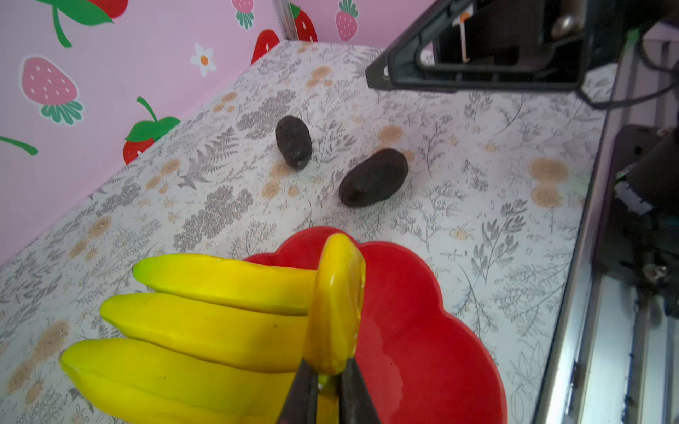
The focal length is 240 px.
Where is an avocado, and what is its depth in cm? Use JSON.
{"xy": [376, 178], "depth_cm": 29.9}
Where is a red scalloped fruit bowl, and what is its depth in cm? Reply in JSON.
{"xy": [428, 365], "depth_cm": 19.3}
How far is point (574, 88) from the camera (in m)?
0.131
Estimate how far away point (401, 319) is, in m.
0.213
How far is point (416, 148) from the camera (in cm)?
35.8
